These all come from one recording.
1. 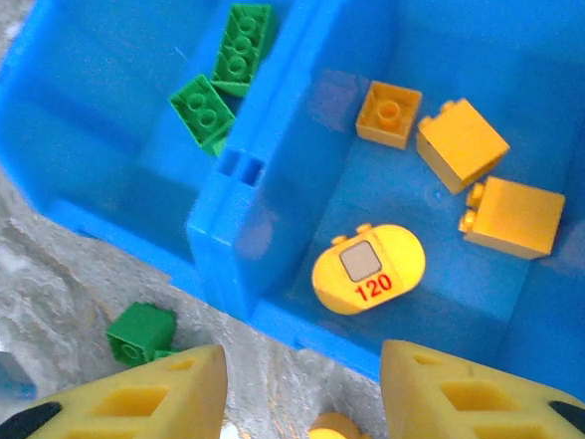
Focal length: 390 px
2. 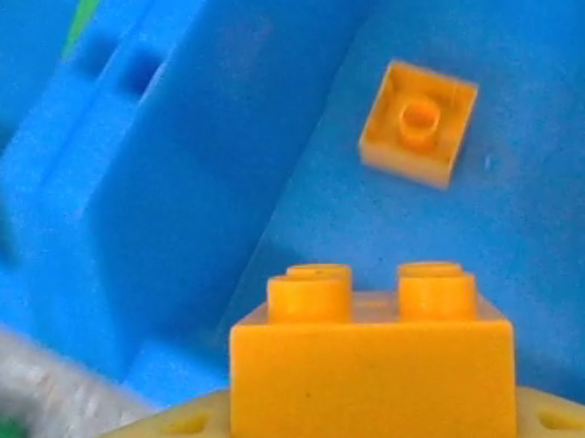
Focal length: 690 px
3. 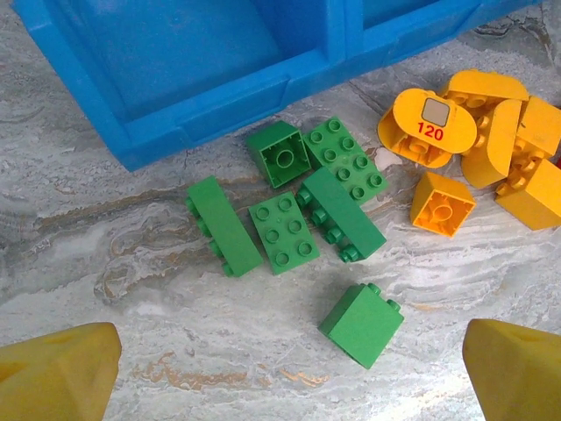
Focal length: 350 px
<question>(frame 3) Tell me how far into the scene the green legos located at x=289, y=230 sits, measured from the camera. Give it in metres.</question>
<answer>0.224 metres</answer>
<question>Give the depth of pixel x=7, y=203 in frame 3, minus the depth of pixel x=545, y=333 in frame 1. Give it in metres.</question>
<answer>0.059 metres</answer>
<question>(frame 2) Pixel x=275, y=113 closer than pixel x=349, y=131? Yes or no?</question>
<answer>Yes</answer>
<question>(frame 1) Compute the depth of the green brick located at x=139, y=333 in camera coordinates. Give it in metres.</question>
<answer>0.248 metres</answer>
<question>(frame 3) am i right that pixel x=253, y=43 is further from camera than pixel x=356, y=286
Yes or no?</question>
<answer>Yes</answer>
